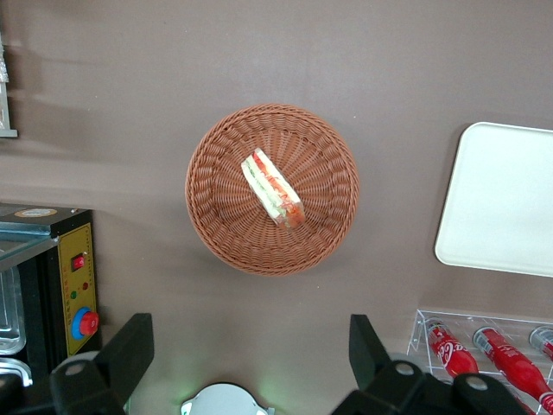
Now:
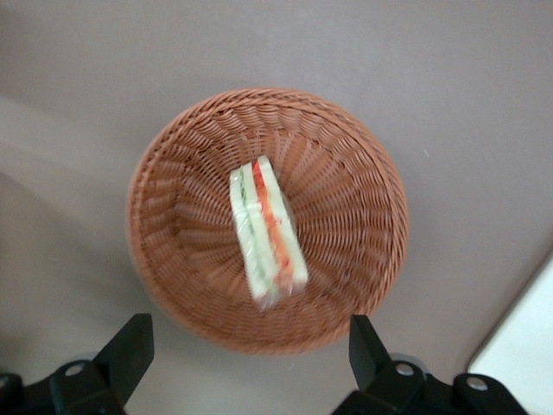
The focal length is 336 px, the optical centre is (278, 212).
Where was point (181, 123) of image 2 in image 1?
[205, 141]
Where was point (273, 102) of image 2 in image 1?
[253, 114]
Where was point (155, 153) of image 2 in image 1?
[195, 163]
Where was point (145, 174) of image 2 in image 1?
[192, 177]
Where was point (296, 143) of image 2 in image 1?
[274, 135]
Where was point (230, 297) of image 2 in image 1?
[263, 246]
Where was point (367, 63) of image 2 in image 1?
[301, 76]
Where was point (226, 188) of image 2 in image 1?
[241, 174]
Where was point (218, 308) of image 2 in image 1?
[257, 254]
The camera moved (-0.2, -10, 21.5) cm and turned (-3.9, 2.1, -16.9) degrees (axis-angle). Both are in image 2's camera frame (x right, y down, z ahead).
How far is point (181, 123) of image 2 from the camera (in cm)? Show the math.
Match in image 1: (205, 141)
Lens distortion: small
Without the rotation = (205, 141) rotated by (3.9, -2.1, 16.9) degrees = (219, 96)
Shift in x = 219 - 181 = 38 px
Pixels from centre = 219 - 278 = -59 px
Depth = (focal length × move right - pixels from centre × move ahead) / shift = (336 × (-0.2) - (-59) × 21.5) / 38 = (-67.2 - (-1268.5)) / 38 = 1201.3 / 38 = 31.6 cm
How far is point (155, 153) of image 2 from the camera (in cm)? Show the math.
Match in image 1: (195, 163)
Lens distortion: small
Without the rotation = (195, 163) rotated by (3.9, -2.1, 16.9) degrees = (202, 115)
Shift in x = 202 - 155 = 47 px
Pixels from centre = 202 - 278 = -76 px
Depth = (focal length × move right - pixels from centre × move ahead) / shift = (336 × (-0.2) - (-76) × 21.5) / 47 = (-67.2 - (-1634)) / 47 = 1566.8 / 47 = 33.3 cm
